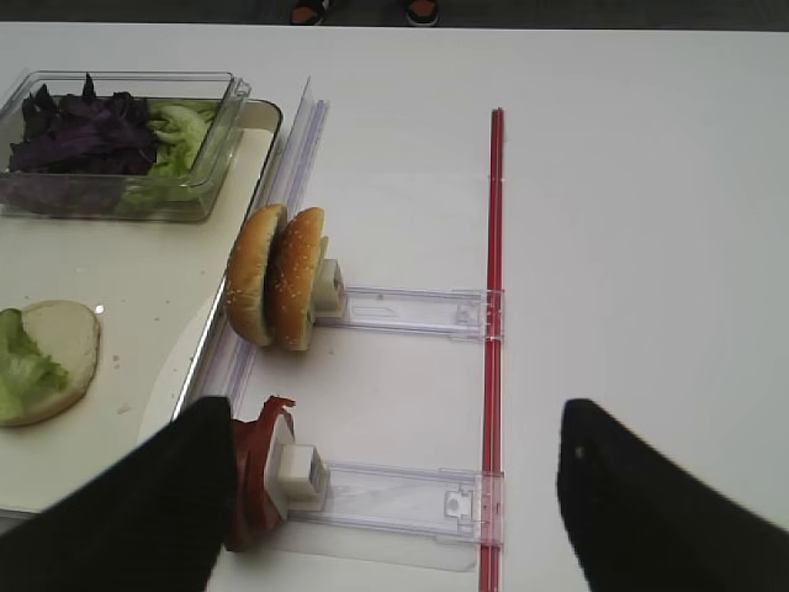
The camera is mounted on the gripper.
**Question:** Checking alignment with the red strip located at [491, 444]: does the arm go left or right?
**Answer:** right

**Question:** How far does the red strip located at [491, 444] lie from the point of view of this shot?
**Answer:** about 35.6 cm

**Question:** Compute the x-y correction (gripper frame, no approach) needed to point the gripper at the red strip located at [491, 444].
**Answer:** right by 5.6 cm / down by 14.8 cm

